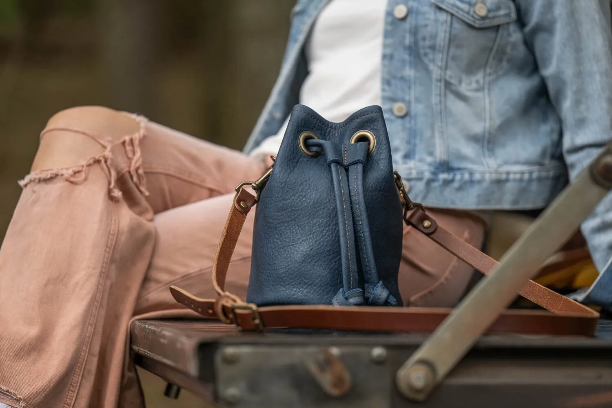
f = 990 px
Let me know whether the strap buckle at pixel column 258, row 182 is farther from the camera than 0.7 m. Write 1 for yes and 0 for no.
1
